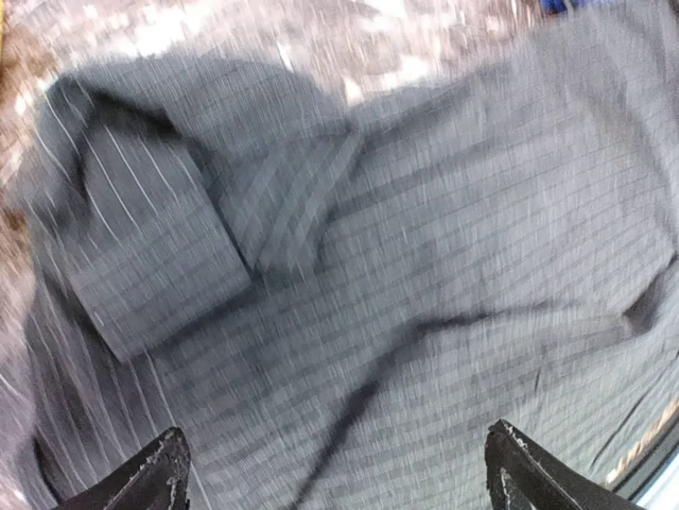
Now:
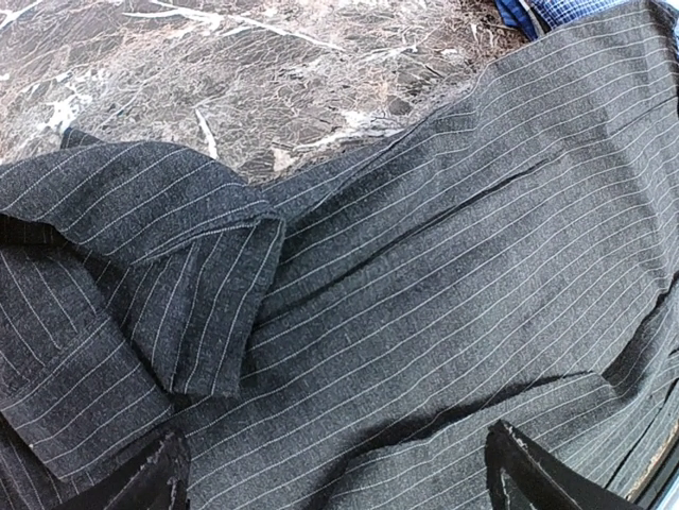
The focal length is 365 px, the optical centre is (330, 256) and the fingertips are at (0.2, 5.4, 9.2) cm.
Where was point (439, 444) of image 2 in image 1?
[479, 344]
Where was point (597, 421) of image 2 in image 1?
[615, 346]
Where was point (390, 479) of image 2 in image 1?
[437, 367]
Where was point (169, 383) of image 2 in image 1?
[254, 258]
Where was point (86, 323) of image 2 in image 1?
[188, 199]
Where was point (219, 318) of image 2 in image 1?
[302, 209]
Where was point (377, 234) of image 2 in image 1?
[432, 160]
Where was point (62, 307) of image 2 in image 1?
[166, 182]
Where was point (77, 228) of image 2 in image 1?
[190, 122]
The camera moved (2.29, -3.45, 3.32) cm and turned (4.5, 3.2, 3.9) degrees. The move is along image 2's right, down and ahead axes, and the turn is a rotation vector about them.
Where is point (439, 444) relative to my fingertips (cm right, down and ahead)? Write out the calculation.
Match in image 1: (479, 344)
Lens distortion: too large to triangulate
Estimated depth ≈ 16.1 cm
Right of the camera ≈ 5.5 cm
Down from the camera ≈ 9.4 cm
From the fingertips = (right, down, depth) - fingertips = (5.5, 9.4, 16.1) - (0.2, 5.4, 9.2) = (5.3, 4.0, 6.9) cm
Is that point where the fingertips would close? no
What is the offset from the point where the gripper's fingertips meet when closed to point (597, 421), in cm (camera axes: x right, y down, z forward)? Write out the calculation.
Match in image 1: (615, 346)
Lens distortion: too large to triangulate
Estimated depth ≈ 16.9 cm
Right of the camera ≈ 16.8 cm
Down from the camera ≈ 10.3 cm
From the fingertips = (right, down, depth) - fingertips = (16.8, 10.3, 16.9) - (0.2, 5.4, 9.2) = (16.6, 4.9, 7.7) cm
Is that point where the fingertips would close? no
